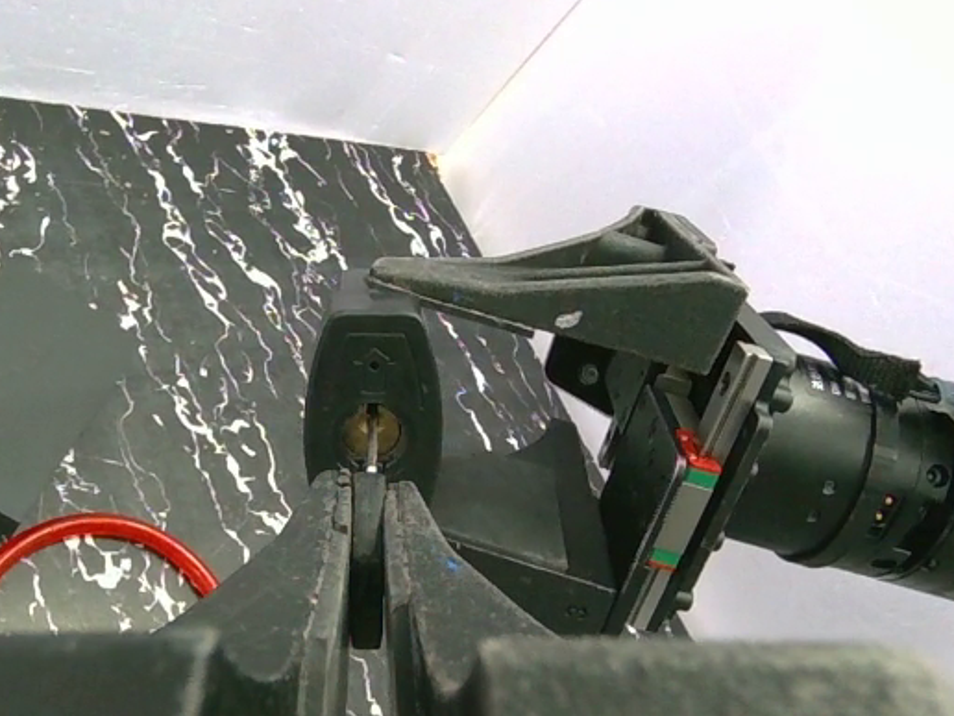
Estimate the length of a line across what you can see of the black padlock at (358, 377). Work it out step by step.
Real span ~ 2.8 cm
Edge pixels: (312, 370), (441, 391)
Apparent span = sqrt((441 - 312)**2 + (391 - 370)**2) = 131 px
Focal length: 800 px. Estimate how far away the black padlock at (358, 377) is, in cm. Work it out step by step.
Distance = focal length * real span / apparent span = 800 * 2.8 / 131 = 17.1 cm
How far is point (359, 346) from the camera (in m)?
0.164
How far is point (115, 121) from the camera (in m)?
0.671
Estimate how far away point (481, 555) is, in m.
0.198
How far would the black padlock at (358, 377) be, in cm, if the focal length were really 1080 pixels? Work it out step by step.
Distance = focal length * real span / apparent span = 1080 * 2.8 / 131 = 23.1 cm
